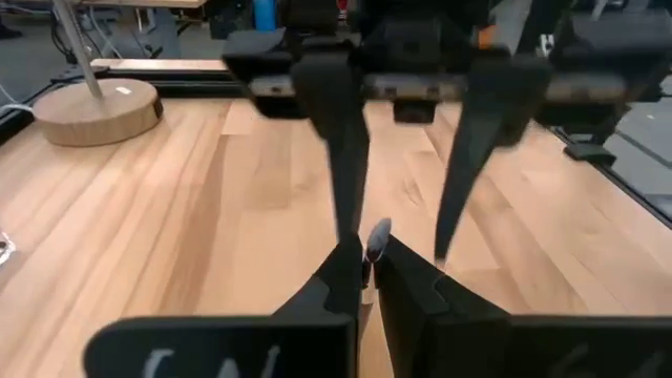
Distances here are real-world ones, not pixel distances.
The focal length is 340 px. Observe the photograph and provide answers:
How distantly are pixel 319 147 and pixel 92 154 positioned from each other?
0.861 ft

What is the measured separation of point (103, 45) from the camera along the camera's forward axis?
2.736m

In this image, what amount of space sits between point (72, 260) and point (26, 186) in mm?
136

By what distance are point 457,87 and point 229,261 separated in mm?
217

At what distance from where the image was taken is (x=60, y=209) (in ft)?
1.036

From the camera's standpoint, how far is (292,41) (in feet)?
0.503

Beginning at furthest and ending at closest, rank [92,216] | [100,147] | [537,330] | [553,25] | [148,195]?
[553,25] > [100,147] > [148,195] > [92,216] > [537,330]

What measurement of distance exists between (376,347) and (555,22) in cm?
54.0

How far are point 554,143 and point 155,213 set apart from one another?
50.4cm

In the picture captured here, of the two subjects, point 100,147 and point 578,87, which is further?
point 100,147

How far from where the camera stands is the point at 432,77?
5.99 inches

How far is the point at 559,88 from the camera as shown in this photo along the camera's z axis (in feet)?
0.464

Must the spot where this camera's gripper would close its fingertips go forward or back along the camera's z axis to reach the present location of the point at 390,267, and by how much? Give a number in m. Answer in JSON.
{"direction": "back", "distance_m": 0.028}

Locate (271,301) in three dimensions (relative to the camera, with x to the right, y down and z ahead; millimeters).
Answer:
(-50, 81, 251)

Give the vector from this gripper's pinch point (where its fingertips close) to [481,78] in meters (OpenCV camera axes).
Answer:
(0.046, -0.064, 0.023)

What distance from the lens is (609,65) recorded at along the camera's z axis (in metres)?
0.128

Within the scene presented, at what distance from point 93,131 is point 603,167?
622mm

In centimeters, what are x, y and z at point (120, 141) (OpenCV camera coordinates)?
(-26.9, -6.3, 41.4)

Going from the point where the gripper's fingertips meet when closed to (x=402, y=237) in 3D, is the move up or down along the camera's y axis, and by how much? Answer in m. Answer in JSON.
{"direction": "down", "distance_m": 0.023}

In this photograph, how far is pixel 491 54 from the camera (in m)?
0.134

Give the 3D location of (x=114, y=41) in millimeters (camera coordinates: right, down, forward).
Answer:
(-1872, -1259, 2812)

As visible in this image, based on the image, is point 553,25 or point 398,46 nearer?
point 398,46

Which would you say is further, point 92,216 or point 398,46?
point 92,216

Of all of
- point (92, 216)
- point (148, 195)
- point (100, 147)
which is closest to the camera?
point (92, 216)

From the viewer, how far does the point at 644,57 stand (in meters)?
0.120

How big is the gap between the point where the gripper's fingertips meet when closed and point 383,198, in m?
0.246

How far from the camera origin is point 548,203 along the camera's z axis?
361mm
